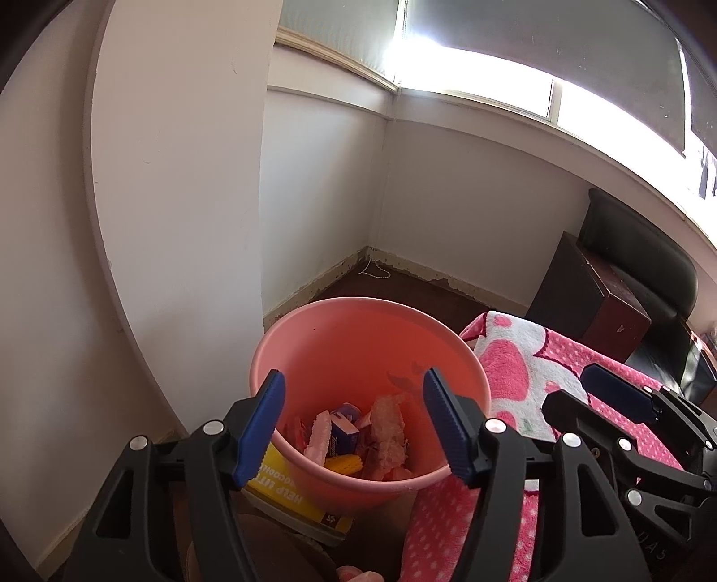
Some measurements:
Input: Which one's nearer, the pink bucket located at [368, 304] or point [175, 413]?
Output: pink bucket located at [368, 304]
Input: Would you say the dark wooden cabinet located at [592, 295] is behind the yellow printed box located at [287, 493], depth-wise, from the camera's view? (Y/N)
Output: Y
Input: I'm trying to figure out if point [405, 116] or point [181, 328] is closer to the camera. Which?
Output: point [181, 328]
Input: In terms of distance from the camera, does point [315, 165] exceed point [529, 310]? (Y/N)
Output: N
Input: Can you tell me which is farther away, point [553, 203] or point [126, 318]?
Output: point [553, 203]
